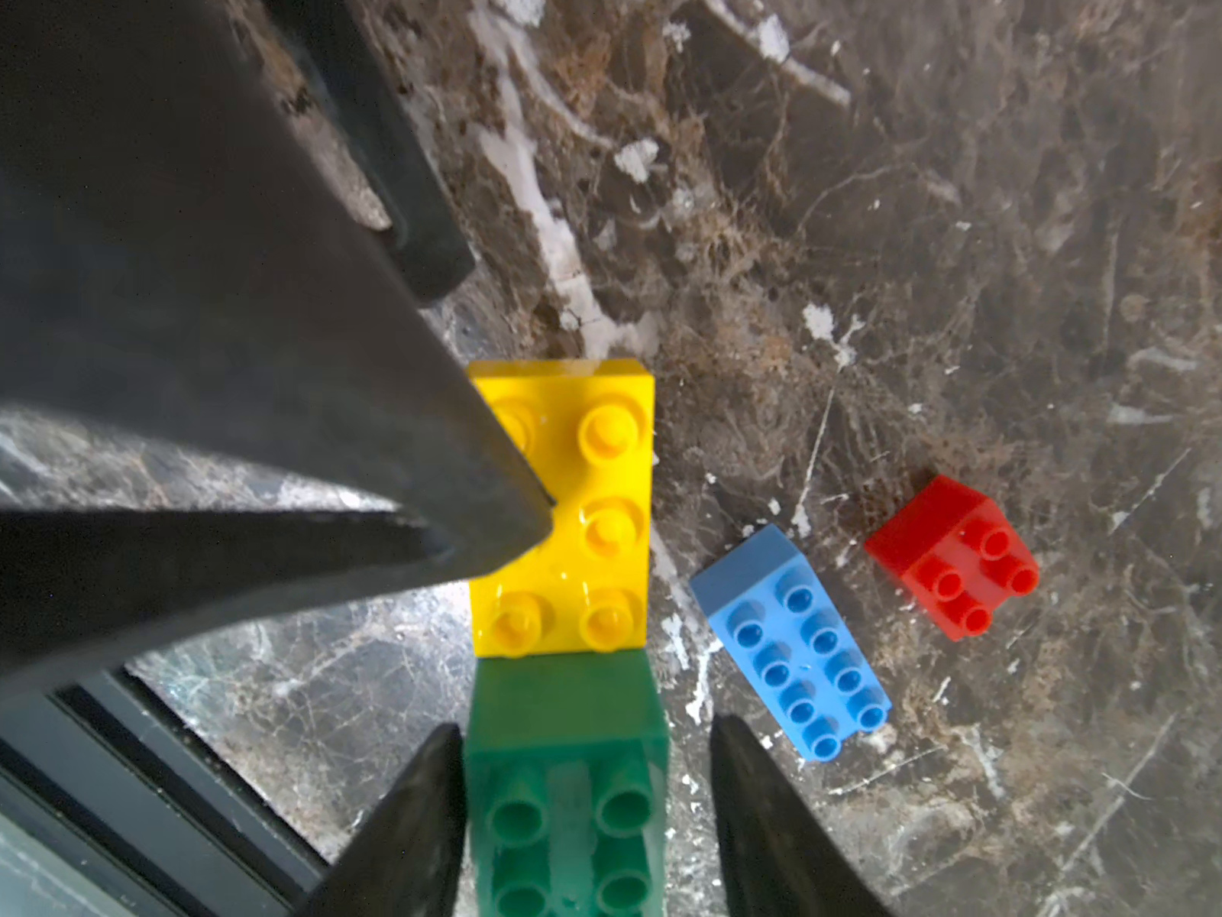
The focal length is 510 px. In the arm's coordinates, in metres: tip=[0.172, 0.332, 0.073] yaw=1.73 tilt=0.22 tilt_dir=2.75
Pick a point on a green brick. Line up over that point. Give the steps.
Green brick: at (568, 724)
Where the gripper would land: (592, 750)
Offset right in the image ≈ -0.005 m
Offset up in the image ≈ 0.014 m
Image right, in the arm's axes = (cos(yaw), sin(yaw)) = (cos(1.73), sin(1.73)) = (-0.159, 0.987)
Image up, in the arm's axes = (-sin(yaw), cos(yaw)) = (-0.987, -0.159)
Move = offset right × image right + offset up × image up = -0.005 × (-0.159, 0.987) + 0.014 × (-0.987, -0.159) = (-0.013, -0.007) m
Target = tip + move = (0.172, 0.332) + (-0.013, -0.007) = (0.159, 0.325) m
Length of the move = √((-0.013)² + (-0.007)²) = 0.015 m
Already lined up (within 0.02 m)? 0.015 < 0.02, so yes
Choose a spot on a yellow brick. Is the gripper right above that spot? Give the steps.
Yellow brick: at (573, 409)
Where the gripper would land: (592, 750)
Offset right in the image ≈ -0.004 m
Offset up in the image ≈ 0.059 m
Image right, in the arm's axes = (cos(yaw), sin(yaw)) = (cos(1.73), sin(1.73)) = (-0.159, 0.987)
Image up, in the arm's axes = (-sin(yaw), cos(yaw)) = (-0.987, -0.159)
Move = offset right × image right + offset up × image up = -0.004 × (-0.159, 0.987) + 0.059 × (-0.987, -0.159) = (-0.058, -0.013) m
Target = tip + move = (0.172, 0.332) + (-0.058, -0.013) = (0.114, 0.319) m
Length of the move = √((-0.058)² + (-0.013)²) = 0.059 m
Lined up (within 0.02 m)? 0.059 ≥ 0.02, so no
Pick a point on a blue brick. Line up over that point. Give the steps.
Blue brick: at (771, 613)
Where the gripper would land: (592, 750)
Offset right in the image ≈ 0.056 m
Offset up in the image ≈ -0.005 m, after correcting for the viewing angle (in raw pixels, the point is above the landing spot)
Image right, in the arm's axes = (cos(yaw), sin(yaw)) = (cos(1.73), sin(1.73)) = (-0.159, 0.987)
Image up, in the arm's axes = (-sin(yaw), cos(yaw)) = (-0.987, -0.159)
Move = offset right × image right + offset up × image up = 0.056 × (-0.159, 0.987) + (-0.005) × (-0.987, -0.159) = (-0.004, 0.056) m
Target = tip + move = (0.172, 0.332) + (-0.004, 0.056) = (0.168, 0.388) m
Length of the move = √((-0.004)² + 0.056²) = 0.056 m
Already lined up (within 0.02 m)? 0.056 ≥ 0.02, so no
